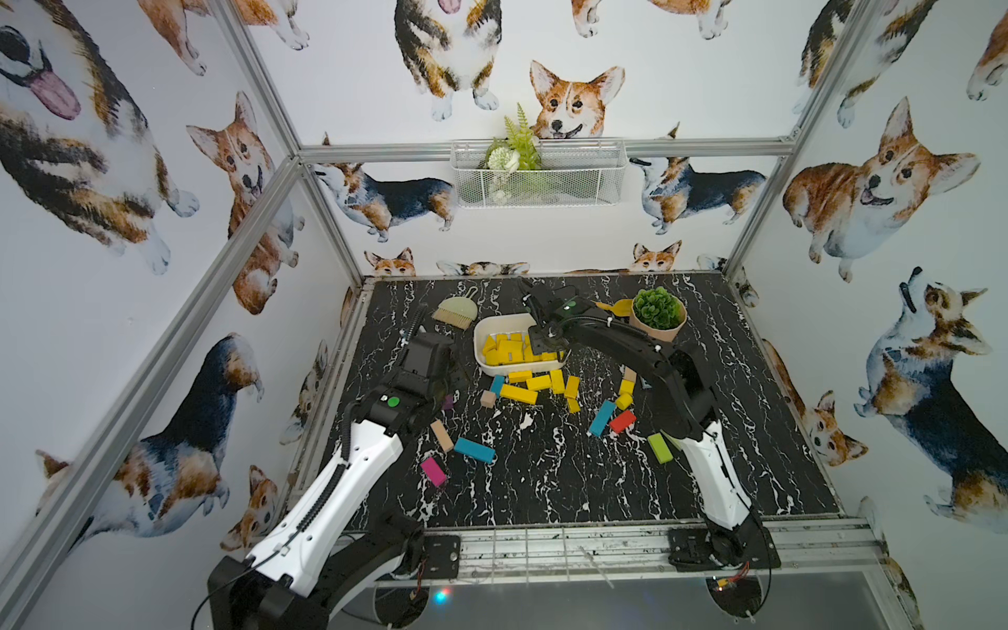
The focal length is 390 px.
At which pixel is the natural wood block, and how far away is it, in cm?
(444, 439), 89.8 cm
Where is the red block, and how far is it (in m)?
(620, 424), 0.925 m
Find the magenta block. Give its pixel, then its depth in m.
(430, 466), 0.861 m
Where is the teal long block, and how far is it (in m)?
(478, 451), 0.880 m
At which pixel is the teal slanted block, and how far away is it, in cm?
(601, 417), 92.9 cm
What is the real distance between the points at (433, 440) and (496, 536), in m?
0.247
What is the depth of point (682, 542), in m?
0.762
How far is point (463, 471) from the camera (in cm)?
86.1
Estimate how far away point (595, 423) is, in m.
0.916
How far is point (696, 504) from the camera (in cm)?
81.4
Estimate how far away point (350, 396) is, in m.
0.986
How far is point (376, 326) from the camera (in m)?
1.127
